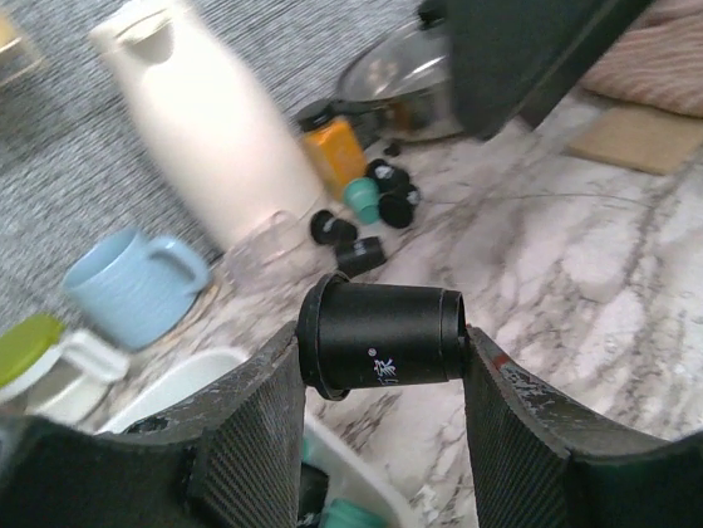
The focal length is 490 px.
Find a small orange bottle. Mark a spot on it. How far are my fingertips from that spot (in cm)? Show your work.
Where the fingertips would meet: pixel (373, 335), depth ≈ 15.0 cm
Small orange bottle: pixel (334, 148), depth ≈ 49.4 cm
Ahead = object depth − fingertip depth = 49.4 − 15.0 = 34.4 cm
Right of the fingertips ≈ -5.3 cm
Down from the fingertips ≈ -14.5 cm
Straight-line distance = √(ahead² + right² + down²) = √(34.4² + (-5.3)² + (-14.5)²) = 37.7 cm
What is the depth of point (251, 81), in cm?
46.1
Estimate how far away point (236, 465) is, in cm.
7.2
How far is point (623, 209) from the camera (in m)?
0.370
